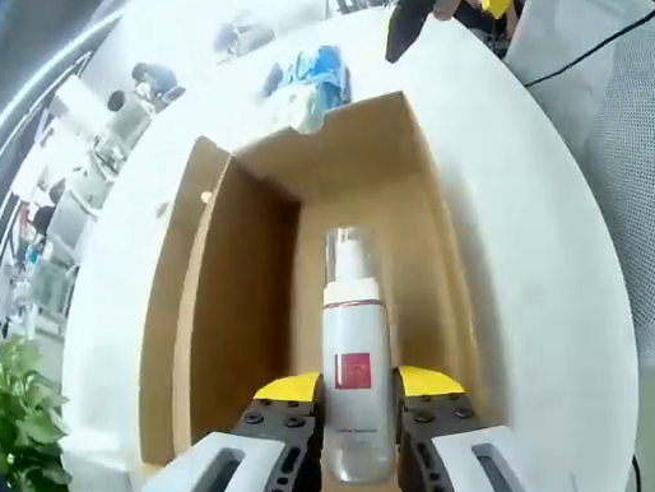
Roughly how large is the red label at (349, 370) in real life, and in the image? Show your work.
Actual size ~ 1.3 cm
Endpoints: (335, 370), (370, 370)
Size in pixels = 370 - 335 = 35 px
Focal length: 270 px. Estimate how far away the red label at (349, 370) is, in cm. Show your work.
Depth = focal length * actual size / size in pixels = 270 * 1.3 / 35 = 10.0 cm
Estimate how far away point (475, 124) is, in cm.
24.8
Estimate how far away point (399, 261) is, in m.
0.210
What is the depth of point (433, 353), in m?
0.171
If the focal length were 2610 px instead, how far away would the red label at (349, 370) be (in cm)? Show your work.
Depth = focal length * actual size / size in pixels = 2610 * 1.3 / 35 = 96.9 cm
